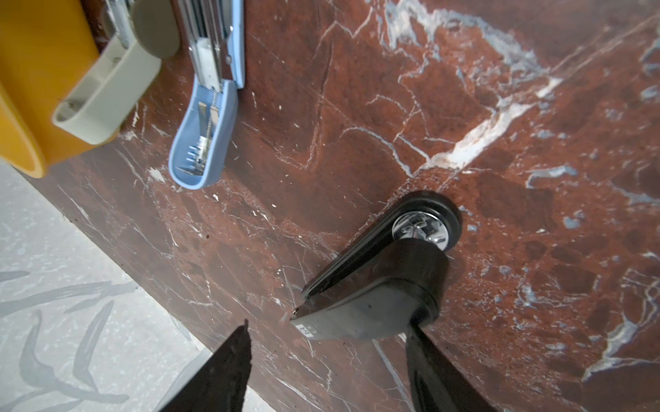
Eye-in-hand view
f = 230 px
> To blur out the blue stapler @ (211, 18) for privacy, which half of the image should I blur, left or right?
left
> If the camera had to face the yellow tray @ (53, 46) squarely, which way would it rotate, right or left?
left
